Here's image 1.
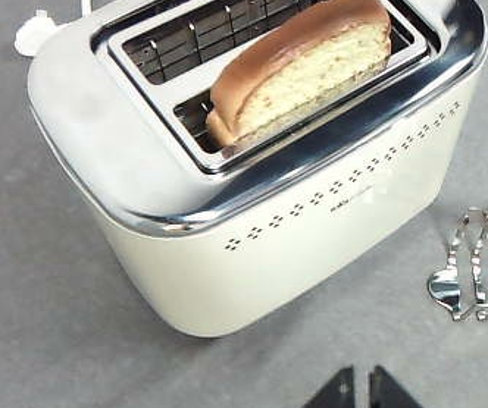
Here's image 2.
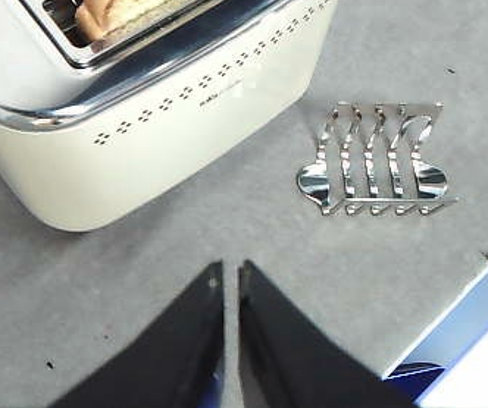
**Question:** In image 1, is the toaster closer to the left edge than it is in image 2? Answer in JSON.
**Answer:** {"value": "no"}

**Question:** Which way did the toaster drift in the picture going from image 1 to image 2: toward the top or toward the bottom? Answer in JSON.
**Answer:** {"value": "toward the top"}

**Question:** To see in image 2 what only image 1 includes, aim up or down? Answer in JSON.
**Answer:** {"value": "up"}

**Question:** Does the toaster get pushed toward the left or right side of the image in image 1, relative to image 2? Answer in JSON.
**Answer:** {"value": "right"}

